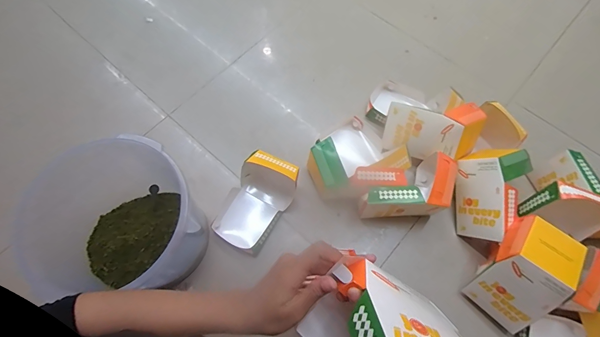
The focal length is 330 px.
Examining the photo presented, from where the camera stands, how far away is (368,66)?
0.86m

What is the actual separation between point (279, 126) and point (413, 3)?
21.93 inches

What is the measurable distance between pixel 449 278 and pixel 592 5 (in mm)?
1140

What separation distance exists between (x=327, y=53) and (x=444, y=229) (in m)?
0.52

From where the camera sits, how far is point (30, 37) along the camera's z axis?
1063 millimetres

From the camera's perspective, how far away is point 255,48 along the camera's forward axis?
0.88 m

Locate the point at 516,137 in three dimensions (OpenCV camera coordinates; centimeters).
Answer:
(44.9, -6.4, 68.8)

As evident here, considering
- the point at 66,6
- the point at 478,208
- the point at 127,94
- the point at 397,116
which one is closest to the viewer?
the point at 478,208

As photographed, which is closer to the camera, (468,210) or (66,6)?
(468,210)

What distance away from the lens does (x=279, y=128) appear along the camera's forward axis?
2.612 feet

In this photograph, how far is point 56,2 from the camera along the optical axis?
1024 mm

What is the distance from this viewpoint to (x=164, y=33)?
925 mm

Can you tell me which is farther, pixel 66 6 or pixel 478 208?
pixel 66 6

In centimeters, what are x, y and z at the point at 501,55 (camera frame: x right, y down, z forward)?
(53.6, -30.1, 88.0)

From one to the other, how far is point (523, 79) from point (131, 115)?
1.00m

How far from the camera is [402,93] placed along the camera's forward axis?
819 mm

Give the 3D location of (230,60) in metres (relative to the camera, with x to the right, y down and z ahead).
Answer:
(-0.181, -0.281, 0.868)

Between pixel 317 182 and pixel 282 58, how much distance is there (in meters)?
0.35

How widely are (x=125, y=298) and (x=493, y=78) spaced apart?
0.95 m

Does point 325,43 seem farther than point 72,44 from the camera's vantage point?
No

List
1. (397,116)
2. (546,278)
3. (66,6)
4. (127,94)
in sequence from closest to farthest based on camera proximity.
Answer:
(546,278), (397,116), (127,94), (66,6)

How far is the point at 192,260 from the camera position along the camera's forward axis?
632mm

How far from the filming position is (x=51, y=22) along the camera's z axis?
1053 mm
